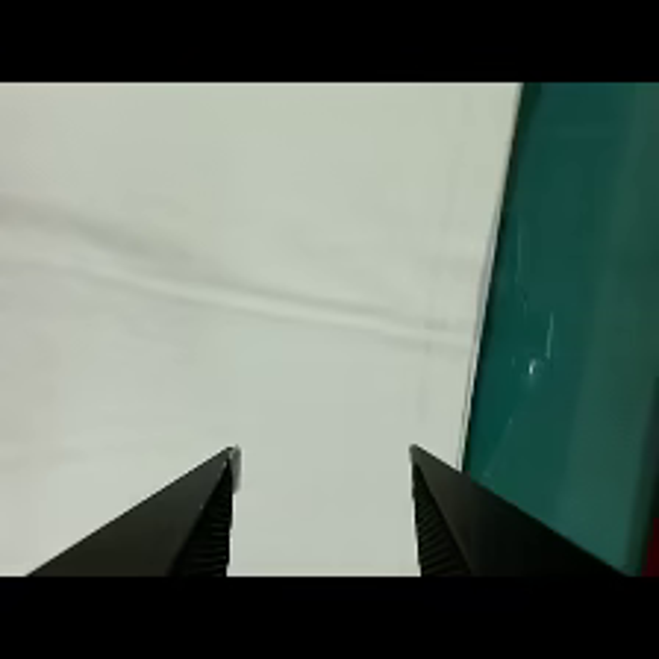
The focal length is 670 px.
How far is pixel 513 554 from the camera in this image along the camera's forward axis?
0.113m

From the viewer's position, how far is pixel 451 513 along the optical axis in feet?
0.460

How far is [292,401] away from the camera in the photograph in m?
0.365

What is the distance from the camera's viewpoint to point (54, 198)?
0.380 meters

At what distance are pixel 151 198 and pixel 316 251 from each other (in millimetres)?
96

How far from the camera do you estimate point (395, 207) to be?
1.104 feet

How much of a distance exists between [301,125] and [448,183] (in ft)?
0.262

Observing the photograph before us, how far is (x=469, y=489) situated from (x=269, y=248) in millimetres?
235

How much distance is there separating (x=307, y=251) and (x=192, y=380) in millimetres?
97

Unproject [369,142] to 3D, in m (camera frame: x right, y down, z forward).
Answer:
(0.041, -0.111, 0.336)

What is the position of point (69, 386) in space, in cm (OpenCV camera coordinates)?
(-12.7, 1.2, 39.3)

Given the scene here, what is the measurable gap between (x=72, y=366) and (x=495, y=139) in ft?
0.848

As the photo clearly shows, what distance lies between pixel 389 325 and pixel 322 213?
2.64 inches

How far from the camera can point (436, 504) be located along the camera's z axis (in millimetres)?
150

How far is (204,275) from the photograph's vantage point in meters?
0.365

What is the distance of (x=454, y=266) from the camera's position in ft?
1.103

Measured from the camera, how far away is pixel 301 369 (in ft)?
1.183

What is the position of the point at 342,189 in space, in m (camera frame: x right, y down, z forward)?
(0.029, -0.089, 0.341)
